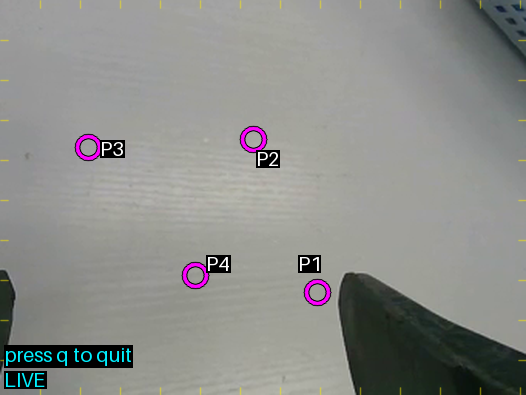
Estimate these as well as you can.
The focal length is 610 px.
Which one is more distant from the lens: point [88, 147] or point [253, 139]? point [253, 139]
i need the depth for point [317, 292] 304 millimetres
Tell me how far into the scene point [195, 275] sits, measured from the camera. 270 millimetres
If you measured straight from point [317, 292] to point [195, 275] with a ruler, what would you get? 67 millimetres
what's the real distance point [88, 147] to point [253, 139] 80 millimetres
